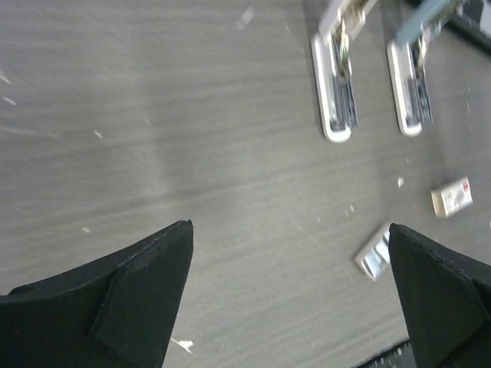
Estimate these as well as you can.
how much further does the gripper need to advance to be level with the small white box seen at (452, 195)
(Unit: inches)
6.7
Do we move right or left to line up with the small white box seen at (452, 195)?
right
